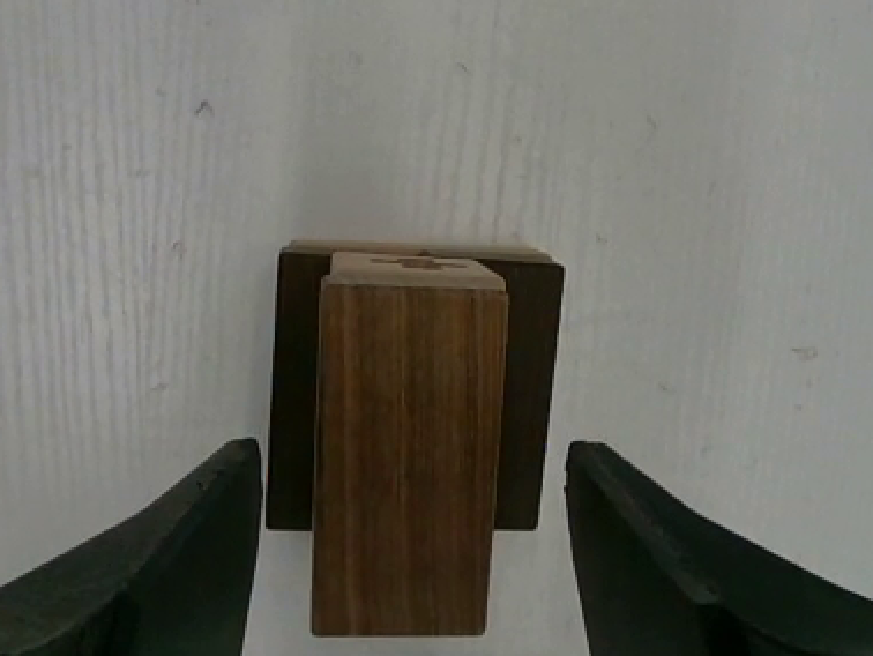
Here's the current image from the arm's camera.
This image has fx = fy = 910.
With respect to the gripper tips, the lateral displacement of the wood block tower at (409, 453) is 0.2 cm left.
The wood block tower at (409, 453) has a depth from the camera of 14.7 cm.
